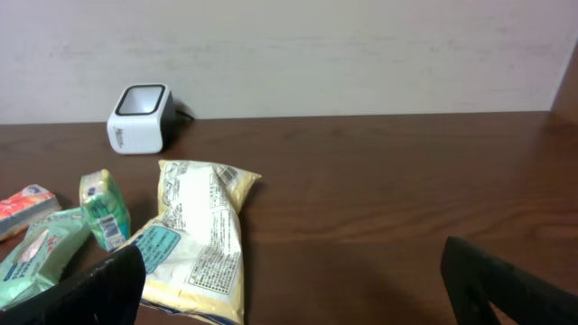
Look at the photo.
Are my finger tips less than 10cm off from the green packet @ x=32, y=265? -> No
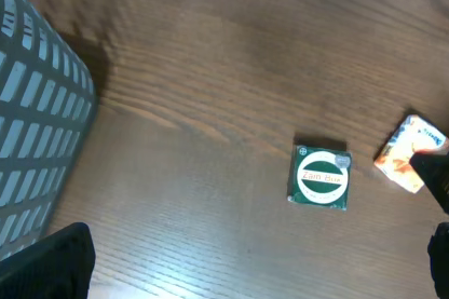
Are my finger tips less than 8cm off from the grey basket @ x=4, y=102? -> No
